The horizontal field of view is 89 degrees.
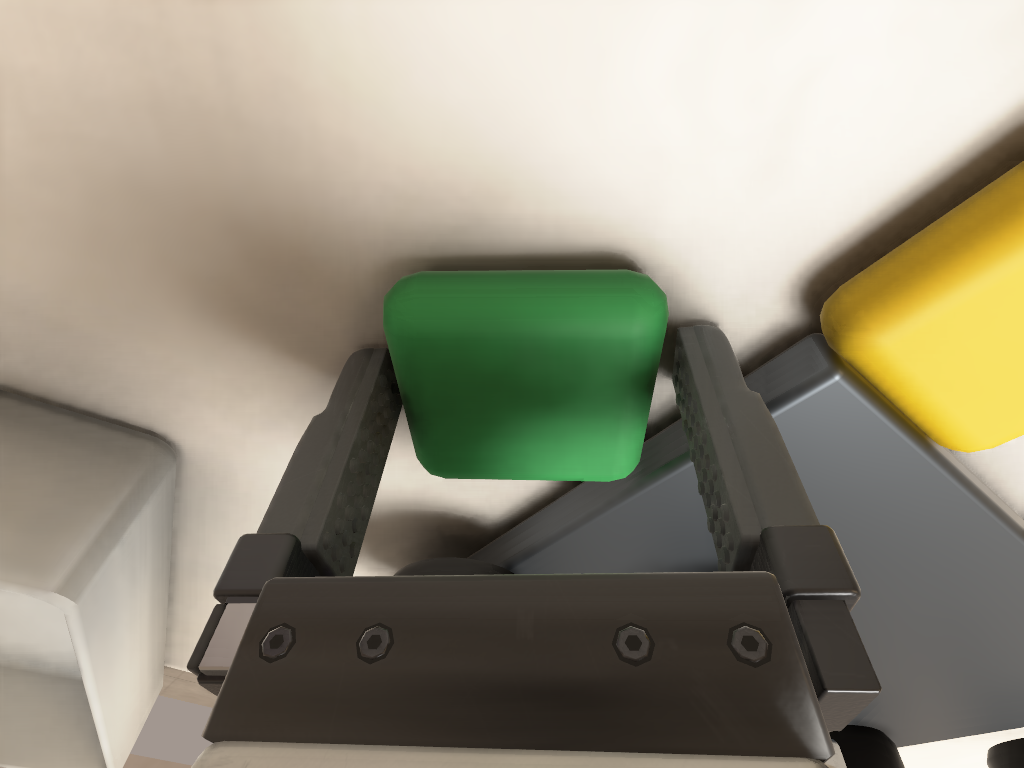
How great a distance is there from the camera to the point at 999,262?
87 mm

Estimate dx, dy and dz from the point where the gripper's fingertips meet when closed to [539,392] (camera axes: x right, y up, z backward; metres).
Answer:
(0.001, -0.007, 0.018)

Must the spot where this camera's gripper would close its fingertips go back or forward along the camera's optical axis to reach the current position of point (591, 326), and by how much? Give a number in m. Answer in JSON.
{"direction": "back", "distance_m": 0.030}

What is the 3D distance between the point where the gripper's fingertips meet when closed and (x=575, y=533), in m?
0.057

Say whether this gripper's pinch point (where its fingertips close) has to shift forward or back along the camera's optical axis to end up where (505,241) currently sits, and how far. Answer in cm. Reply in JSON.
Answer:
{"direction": "back", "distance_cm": 2.2}

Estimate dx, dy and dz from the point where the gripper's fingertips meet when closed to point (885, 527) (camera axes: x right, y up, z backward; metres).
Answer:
(0.099, -0.045, -0.014)

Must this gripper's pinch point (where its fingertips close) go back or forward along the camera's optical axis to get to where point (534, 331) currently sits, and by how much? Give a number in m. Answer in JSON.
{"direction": "back", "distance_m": 0.029}

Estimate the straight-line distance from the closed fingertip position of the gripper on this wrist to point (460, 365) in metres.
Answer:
0.027

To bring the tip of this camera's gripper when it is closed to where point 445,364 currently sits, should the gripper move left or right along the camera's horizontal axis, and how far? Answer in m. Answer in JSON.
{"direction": "left", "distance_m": 0.019}

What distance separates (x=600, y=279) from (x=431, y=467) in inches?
2.54

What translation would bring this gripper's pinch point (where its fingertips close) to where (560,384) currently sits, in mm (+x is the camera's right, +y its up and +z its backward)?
(5, -5, 20)

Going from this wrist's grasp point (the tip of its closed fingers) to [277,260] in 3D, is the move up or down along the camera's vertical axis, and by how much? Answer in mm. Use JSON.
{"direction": "up", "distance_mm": 22}

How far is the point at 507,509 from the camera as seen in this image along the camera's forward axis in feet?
0.572

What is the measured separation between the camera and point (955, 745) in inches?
12.78

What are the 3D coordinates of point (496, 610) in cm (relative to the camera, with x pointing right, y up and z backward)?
(-0.2, -2.9, -6.6)

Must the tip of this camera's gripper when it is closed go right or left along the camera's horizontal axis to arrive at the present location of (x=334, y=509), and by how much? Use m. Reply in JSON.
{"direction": "left", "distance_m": 0.038}

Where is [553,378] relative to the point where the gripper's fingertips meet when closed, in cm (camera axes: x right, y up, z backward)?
(0.4, -0.4, 2.1)

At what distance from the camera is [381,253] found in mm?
111

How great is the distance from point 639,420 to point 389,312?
60mm

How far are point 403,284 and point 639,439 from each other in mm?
65
